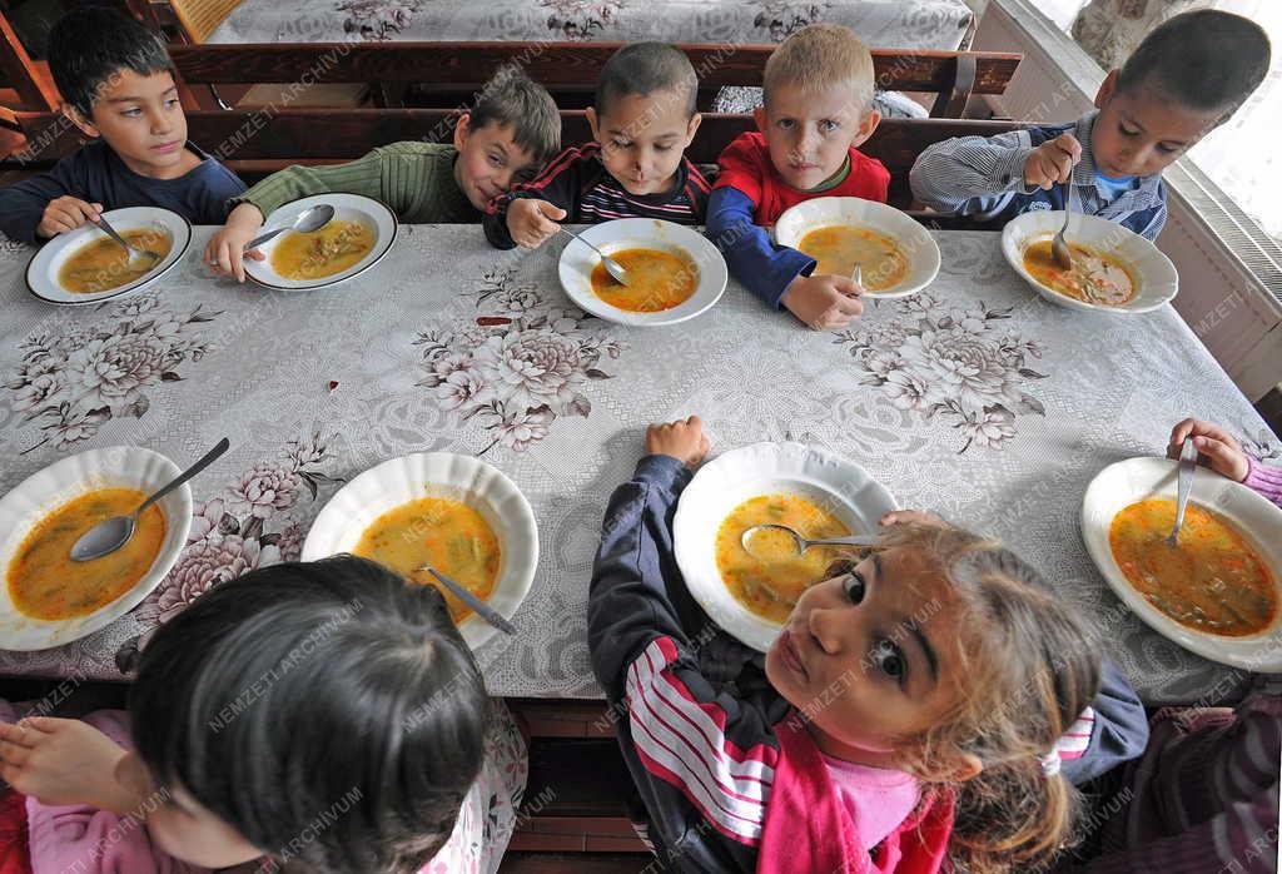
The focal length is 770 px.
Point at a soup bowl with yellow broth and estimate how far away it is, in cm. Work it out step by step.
Position in the image: (438, 530)
Opposite edges: (333, 496), (536, 562)
Apparent span = √((536 - 333)² + (562 - 496)²) = 213 px
Real span ≈ 20.4 cm
Depth = focal length · real span / apparent span = 770 · 20.4 / 213 = 73.7 cm
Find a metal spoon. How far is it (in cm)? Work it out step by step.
Position in the image: (125, 525)
Opposite edges: (71, 560), (229, 442)
Apparent span = √((229 - 71)² + (560 - 442)²) = 197 px
Real span ≈ 18.4 cm
Depth = focal length · real span / apparent span = 770 · 18.4 / 197 = 71.9 cm
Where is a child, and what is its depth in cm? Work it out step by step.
Position in the image: (1112, 134)
Opposite edges: (945, 212), (1268, 50)
Apparent span = √((1268 - 945)² + (212 - 50)²) = 361 px
Real span ≈ 51.7 cm
Depth = focal length · real span / apparent span = 770 · 51.7 / 361 = 110.3 cm
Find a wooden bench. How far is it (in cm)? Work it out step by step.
Position in the image: (431, 124)
Opposite edges: (15, 117), (1015, 124)
Apparent span = √((1015 - 15)² + (124 - 117)²) = 1000 px
Real span ≈ 159.8 cm
Depth = focal length · real span / apparent span = 770 · 159.8 / 1000 = 123.0 cm
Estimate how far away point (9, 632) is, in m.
0.662
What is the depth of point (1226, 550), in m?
0.751
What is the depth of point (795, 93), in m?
1.098
